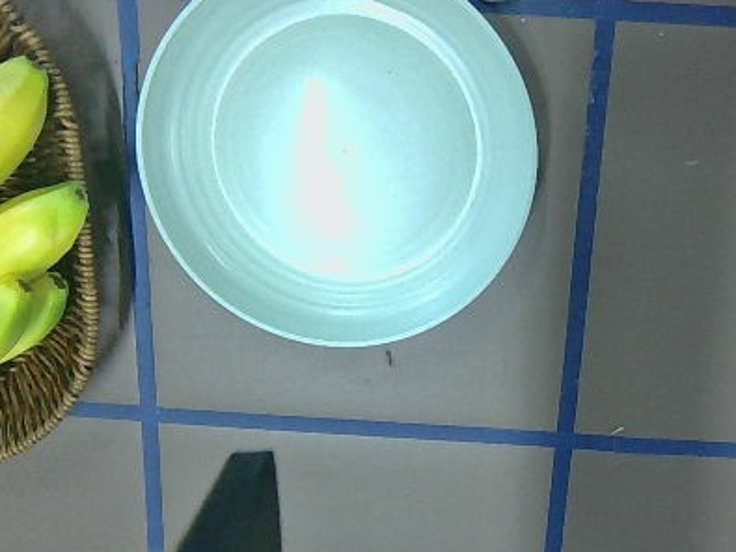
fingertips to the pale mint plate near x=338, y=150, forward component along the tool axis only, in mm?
298 millimeters
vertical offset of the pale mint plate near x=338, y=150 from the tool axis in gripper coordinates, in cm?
3 centimeters up
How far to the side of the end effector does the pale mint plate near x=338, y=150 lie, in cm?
9 centimeters left
